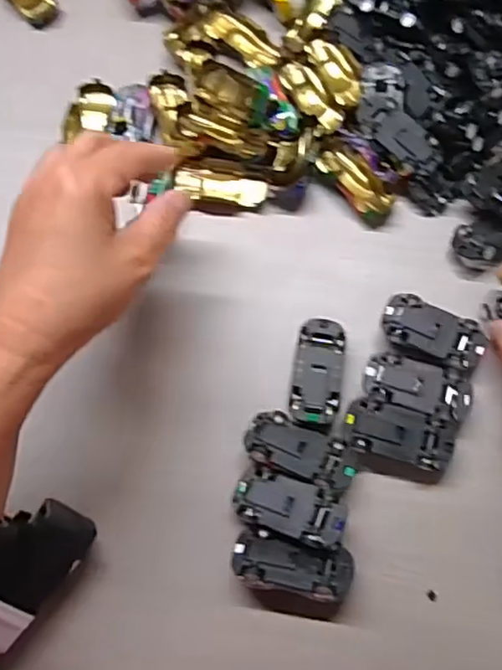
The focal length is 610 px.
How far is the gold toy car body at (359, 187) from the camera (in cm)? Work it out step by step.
Endpoints: (322, 148), (390, 216)
Actual size ~ 6.7 cm
Apparent size = sqrt((390 - 322)**2 + (216 - 148)**2) = 96 px
Depth = focal length * actual size / apparent size = 610 * 6.7 / 96 = 42.6 cm
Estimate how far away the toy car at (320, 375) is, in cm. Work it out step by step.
Endpoints: (323, 318), (311, 427)
Actual size ~ 6.8 cm
Apparent size = sqrt((323 - 311)**2 + (427 - 318)**2) = 110 px
Depth = focal length * actual size / apparent size = 610 * 6.8 / 110 = 37.7 cm
